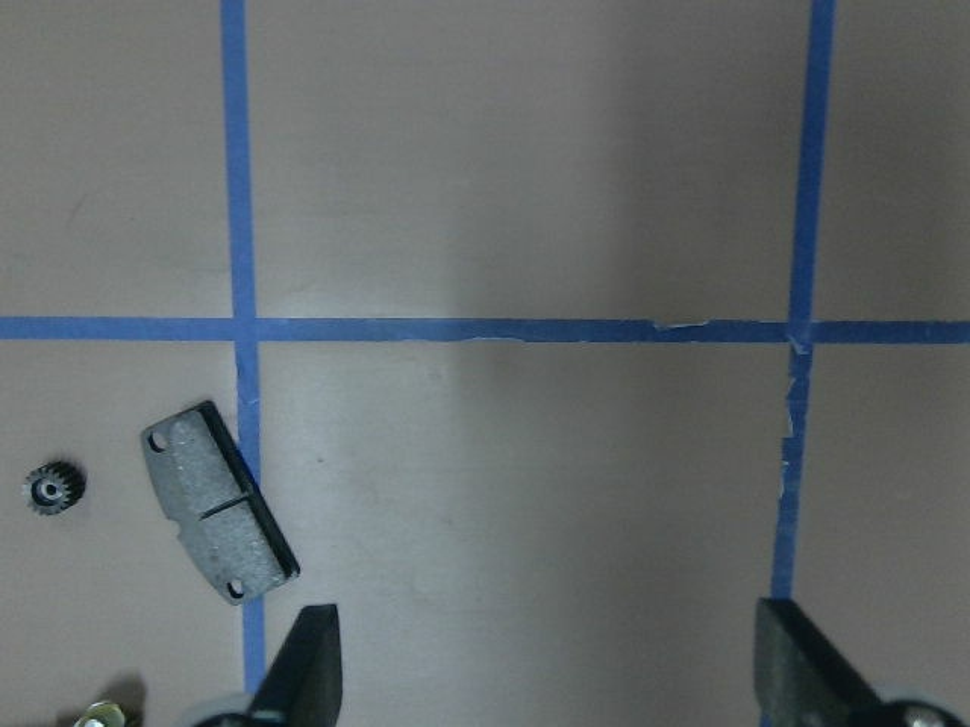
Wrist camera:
Please report the left/right offset of the small black bearing gear from the gripper. Answer in cm. Digits only. Count right as positive.
-20.4
How far must the jaws travel forward to reach the level of the small black bearing gear (cm)? Digits only.
14.5
